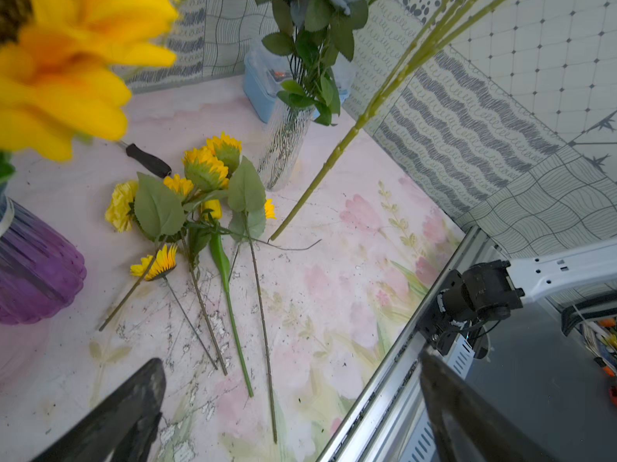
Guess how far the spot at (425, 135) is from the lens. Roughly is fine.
About 763mm from the camera.
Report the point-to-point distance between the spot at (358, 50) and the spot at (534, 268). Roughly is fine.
Just about 688mm.
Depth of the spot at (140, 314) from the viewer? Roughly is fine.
The camera is 364mm from the spot at (140, 314).
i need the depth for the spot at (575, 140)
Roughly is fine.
That's 571mm.
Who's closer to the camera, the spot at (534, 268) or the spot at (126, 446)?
The spot at (126, 446), it seems.
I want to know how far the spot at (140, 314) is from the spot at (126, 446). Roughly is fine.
Roughly 344mm in a straight line.
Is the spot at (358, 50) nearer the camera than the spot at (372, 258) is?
No.
